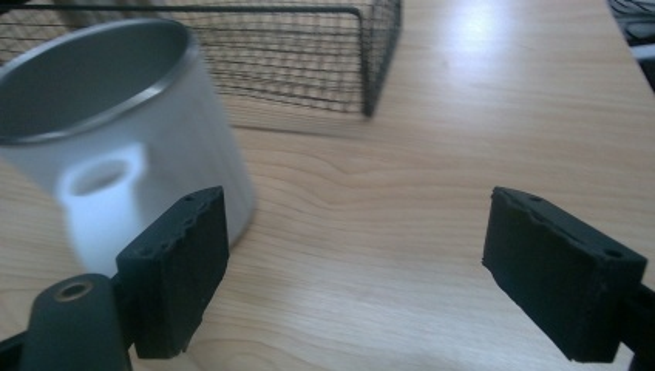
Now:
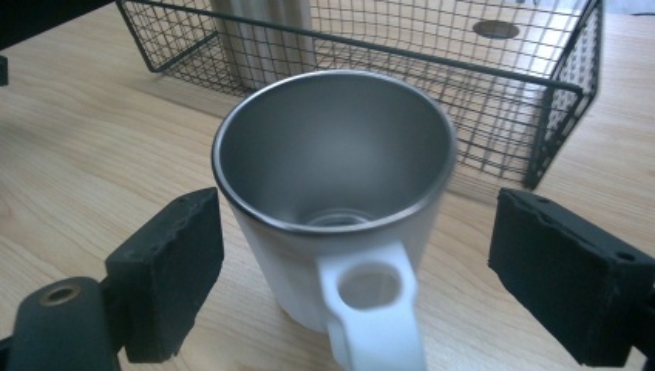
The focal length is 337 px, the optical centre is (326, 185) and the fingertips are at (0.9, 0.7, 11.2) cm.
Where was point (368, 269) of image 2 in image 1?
[107, 169]
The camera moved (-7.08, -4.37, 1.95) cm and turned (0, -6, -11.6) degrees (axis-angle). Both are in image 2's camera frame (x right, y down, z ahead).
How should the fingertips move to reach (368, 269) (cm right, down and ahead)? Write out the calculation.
Match in image 1: (107, 169)
Lens distortion: small
With the camera's turn undone = (107, 169) rotated by (0, 6, 11.6) degrees = (161, 132)
Disparity in x = 161 − 368 = -207 px
Pixels from centre = 161 − 326 = -165 px
Depth = (focal length × move right − pixels from centre × move ahead) ÷ disparity = (337 × (-7.08) − (-165) × 1.95) ÷ (-207) = (-2385.96 − (-321.75)) ÷ (-207) = -2064.21 ÷ (-207) = 10.0 cm
Right of the camera = (x − centre x) × depth ÷ focal length = (368 − 326) × 10.0 ÷ 337 = 1.2 cm
Down from the camera = (y − centre y) × depth ÷ focal length = (269 − 185) × 10.0 ÷ 337 = 2.5 cm
Offset = (right, down, depth) − fingertips = (1.2, 2.5, 10.0) − (0.9, 0.7, 11.2) = (0.3, 1.8, -1.2) cm
Would closing now pinch that exact spot? maybe
